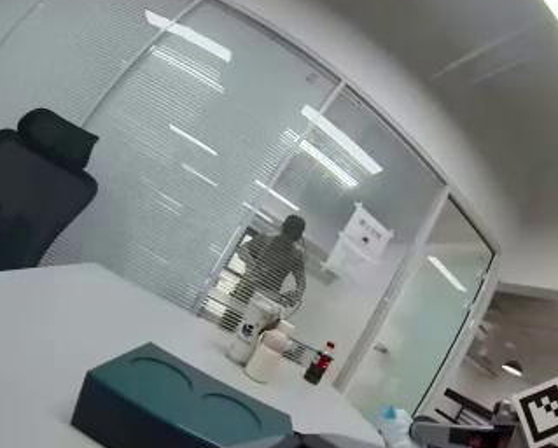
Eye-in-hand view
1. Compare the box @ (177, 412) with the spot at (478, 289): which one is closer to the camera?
the box @ (177, 412)
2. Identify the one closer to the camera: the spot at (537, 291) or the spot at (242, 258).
the spot at (242, 258)
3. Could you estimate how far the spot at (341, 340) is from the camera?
~156 centimetres
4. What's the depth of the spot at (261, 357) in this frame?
~59 centimetres
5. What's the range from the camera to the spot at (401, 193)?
~179 centimetres
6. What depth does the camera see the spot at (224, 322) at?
~137 centimetres
